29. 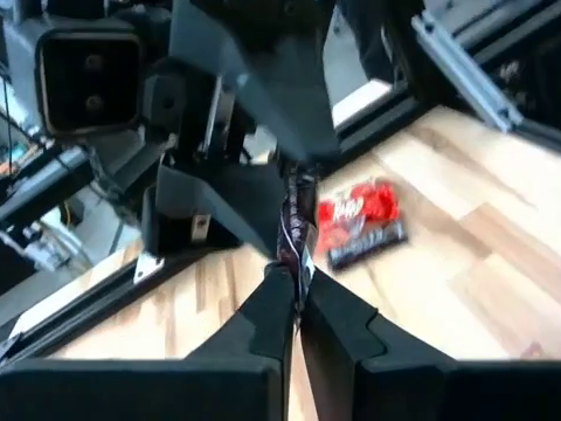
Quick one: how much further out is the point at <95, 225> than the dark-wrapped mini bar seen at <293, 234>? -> 3.541 m
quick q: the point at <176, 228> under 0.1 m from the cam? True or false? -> False
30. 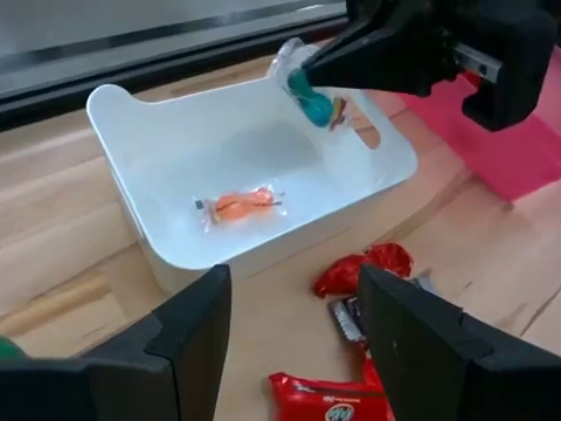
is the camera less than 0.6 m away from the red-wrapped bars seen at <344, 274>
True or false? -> True
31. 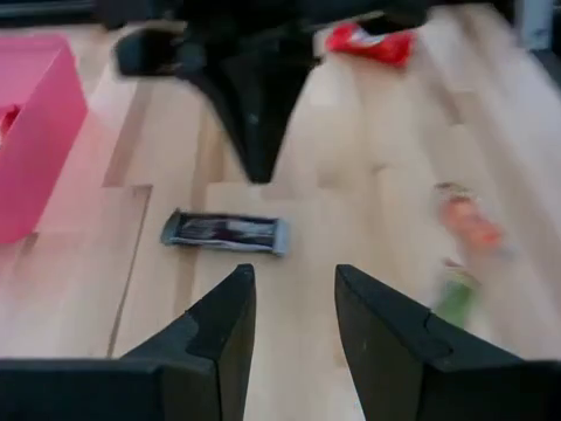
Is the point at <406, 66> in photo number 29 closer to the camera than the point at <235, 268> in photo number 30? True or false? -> False
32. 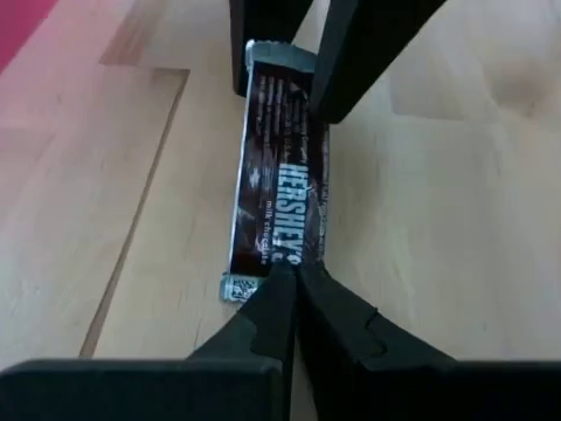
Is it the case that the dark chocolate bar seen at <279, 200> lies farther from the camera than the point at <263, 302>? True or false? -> True
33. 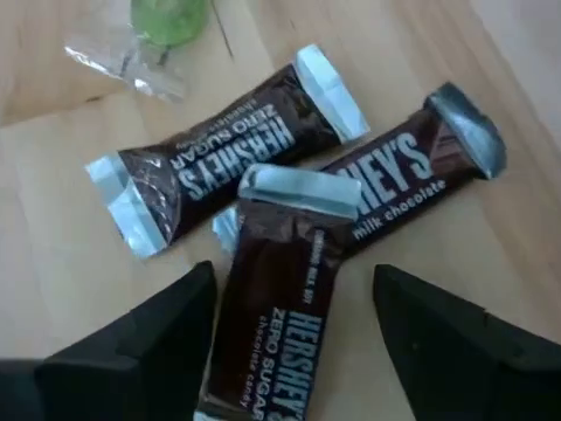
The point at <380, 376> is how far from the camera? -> 0.107 m
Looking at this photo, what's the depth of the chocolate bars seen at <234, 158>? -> 0.107 m
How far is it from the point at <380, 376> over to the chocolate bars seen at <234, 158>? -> 0.073 m
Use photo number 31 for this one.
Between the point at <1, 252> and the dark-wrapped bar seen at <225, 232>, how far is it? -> 0.164 m
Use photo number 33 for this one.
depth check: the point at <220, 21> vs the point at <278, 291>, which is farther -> The point at <220, 21>
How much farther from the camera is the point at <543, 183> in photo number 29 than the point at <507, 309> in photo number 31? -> 0.071 m
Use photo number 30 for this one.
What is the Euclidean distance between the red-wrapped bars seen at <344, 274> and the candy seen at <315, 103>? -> 0.123 m
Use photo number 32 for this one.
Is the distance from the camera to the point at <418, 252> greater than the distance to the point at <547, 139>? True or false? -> False
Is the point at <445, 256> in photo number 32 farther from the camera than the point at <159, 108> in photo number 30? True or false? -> False
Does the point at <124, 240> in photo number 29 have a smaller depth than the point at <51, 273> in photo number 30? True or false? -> False
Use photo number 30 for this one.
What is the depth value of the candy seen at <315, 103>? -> 0.269 m
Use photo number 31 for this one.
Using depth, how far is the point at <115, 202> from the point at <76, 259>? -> 0.054 m
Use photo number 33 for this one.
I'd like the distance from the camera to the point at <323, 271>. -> 0.097 m
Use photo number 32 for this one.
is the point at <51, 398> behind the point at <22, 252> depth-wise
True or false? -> False
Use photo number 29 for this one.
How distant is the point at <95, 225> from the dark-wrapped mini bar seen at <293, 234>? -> 3.992 m
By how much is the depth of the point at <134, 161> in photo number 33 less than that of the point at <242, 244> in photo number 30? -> 0.177 m
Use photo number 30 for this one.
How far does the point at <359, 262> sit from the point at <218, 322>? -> 0.213 m
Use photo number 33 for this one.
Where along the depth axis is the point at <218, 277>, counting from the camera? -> 0.109 m
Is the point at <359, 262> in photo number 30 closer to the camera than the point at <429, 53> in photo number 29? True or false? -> True
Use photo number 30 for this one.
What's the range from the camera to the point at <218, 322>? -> 0.085 m
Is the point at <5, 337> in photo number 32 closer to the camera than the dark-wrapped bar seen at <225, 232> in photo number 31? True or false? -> True
